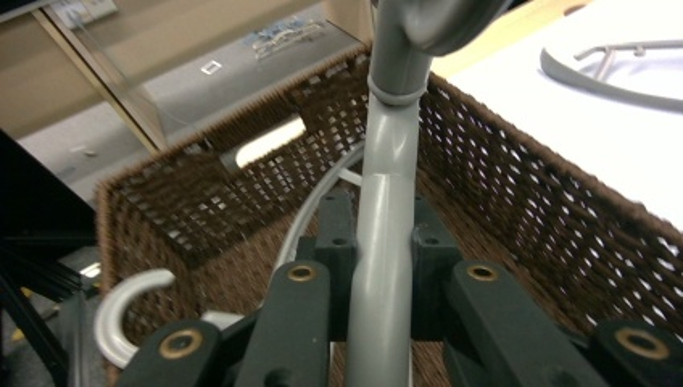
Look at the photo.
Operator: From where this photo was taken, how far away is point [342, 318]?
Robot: About 8.2 cm.
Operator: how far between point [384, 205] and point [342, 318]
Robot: About 2.9 cm.
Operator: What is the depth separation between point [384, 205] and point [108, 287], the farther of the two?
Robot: About 11.8 cm.
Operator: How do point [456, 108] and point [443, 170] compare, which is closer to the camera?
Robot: Point [456, 108].
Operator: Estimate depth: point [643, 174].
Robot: About 30.3 cm.
